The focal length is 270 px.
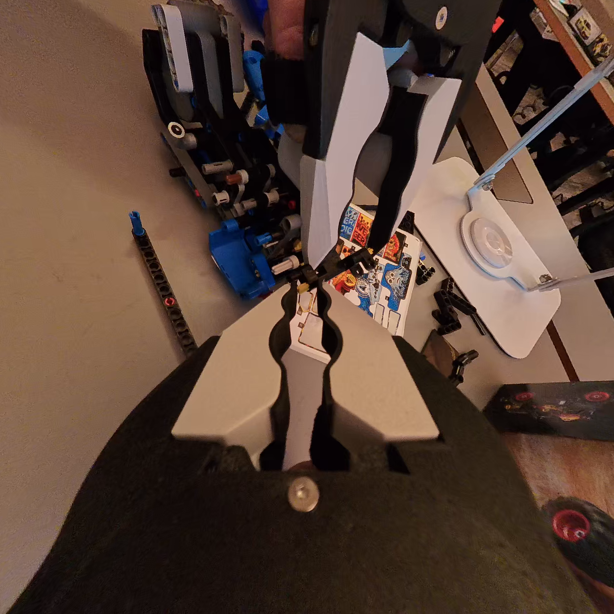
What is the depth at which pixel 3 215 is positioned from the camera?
14.4cm

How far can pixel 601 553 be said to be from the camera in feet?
0.529

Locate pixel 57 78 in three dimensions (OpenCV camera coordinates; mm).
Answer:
(-167, -152, 180)

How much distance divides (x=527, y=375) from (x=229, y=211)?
0.317 metres

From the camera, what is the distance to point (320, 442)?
16.9 cm

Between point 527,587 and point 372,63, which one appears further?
point 372,63

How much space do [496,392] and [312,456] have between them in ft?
0.612

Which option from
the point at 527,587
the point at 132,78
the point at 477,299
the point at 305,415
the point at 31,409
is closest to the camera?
the point at 527,587

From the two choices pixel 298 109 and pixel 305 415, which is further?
pixel 305 415

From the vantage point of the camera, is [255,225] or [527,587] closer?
[527,587]

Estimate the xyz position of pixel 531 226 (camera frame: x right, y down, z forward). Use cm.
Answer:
(31.1, -11.1, 37.3)

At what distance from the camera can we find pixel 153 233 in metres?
0.172

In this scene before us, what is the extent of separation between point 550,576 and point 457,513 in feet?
0.050

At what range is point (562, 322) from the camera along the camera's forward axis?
32.6 centimetres

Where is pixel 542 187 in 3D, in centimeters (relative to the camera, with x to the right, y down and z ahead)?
(37.9, -19.2, 43.2)

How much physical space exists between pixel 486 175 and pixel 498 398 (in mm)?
242

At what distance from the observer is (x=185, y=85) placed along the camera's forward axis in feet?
0.492

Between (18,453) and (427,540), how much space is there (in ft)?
0.550

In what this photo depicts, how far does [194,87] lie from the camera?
0.154 m

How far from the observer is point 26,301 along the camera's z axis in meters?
0.136

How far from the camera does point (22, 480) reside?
11.5 centimetres

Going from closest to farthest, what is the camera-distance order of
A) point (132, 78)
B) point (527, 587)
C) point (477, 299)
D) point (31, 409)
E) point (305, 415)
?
point (527, 587), point (31, 409), point (305, 415), point (132, 78), point (477, 299)

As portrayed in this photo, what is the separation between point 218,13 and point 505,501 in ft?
0.784
